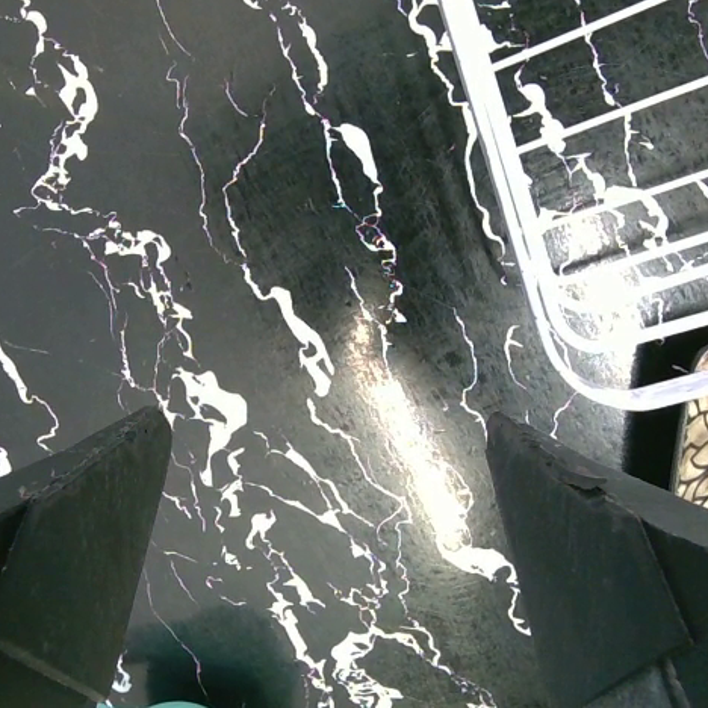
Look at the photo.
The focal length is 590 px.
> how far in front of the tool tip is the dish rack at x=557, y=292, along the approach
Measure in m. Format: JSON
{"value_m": 0.091}
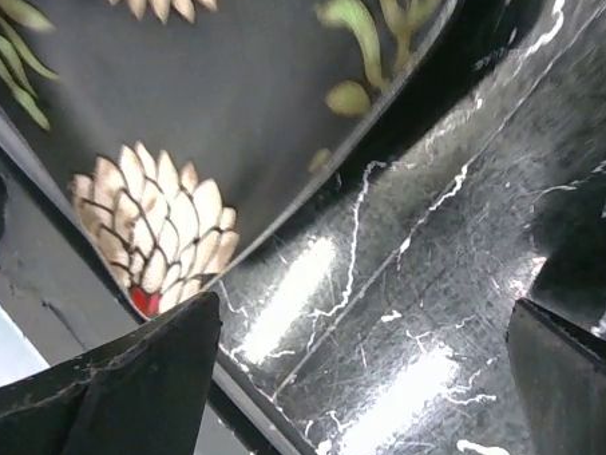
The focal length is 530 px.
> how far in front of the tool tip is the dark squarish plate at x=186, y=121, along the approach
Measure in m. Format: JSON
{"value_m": 0.088}
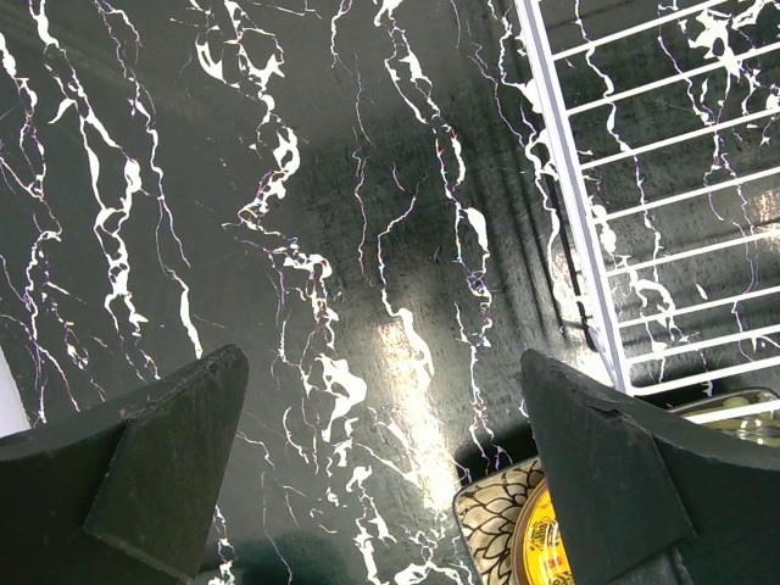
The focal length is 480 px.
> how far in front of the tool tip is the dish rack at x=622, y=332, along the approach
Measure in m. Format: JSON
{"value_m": 0.084}
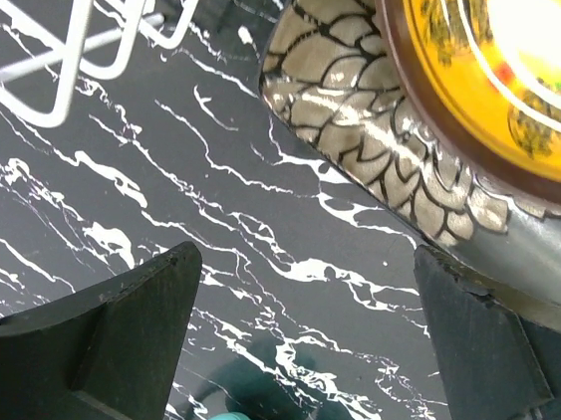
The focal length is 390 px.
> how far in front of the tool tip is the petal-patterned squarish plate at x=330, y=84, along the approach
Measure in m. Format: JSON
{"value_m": 0.040}
